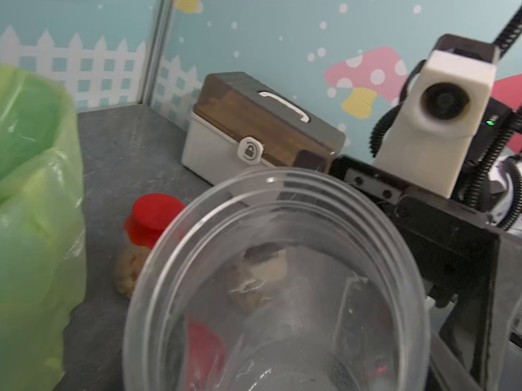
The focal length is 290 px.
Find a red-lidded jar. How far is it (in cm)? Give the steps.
Position in the image: (157, 208)
Edge pixels: (114, 279), (165, 194)
Span in pixels = sqrt((165 - 114)**2 + (279 - 194)**2) = 99 px
Real span ~ 13.2 cm
Depth = focal length * real span / span in pixels = 290 * 13.2 / 99 = 38.7 cm
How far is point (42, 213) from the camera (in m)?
0.151
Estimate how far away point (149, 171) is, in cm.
60.7
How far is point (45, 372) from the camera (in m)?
0.230
